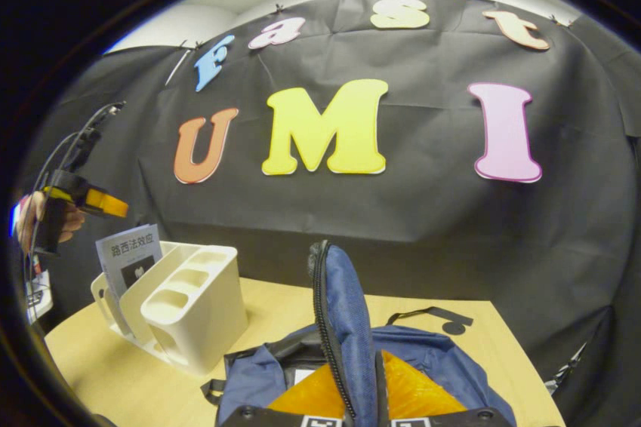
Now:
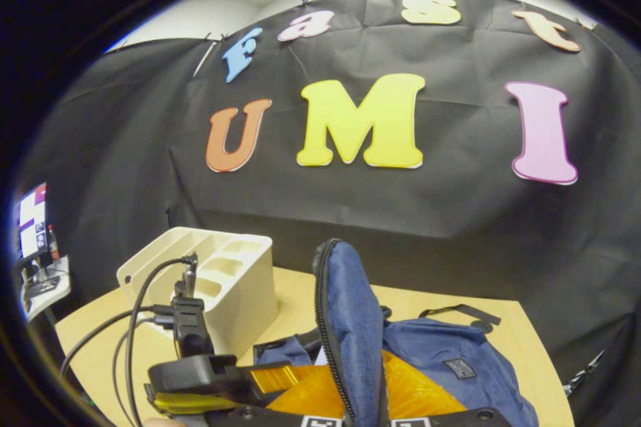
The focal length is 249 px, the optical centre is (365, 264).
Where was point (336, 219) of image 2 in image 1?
[301, 228]
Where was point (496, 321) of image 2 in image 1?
[468, 322]
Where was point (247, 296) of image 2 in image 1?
[215, 307]
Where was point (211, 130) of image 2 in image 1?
[179, 141]
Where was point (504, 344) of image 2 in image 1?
[478, 344]
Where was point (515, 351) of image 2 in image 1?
[490, 351]
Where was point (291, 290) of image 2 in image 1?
[261, 300]
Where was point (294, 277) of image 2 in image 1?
[263, 287]
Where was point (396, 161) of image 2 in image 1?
[359, 167]
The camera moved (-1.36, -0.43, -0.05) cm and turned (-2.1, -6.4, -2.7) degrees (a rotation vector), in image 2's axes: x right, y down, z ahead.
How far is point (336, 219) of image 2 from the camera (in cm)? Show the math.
In image 1: (301, 228)
Lens distortion: small
Corrected for the turn = (301, 228) rotated by (2.1, 6.4, 2.7) degrees = (332, 217)
Disparity in x = 332 - 336 = -4 px, too small to triangulate
Depth ≈ 62.9 cm
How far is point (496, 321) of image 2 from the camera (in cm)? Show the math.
In image 1: (468, 322)
Lens distortion: too large to triangulate
Depth ≈ 49.8 cm
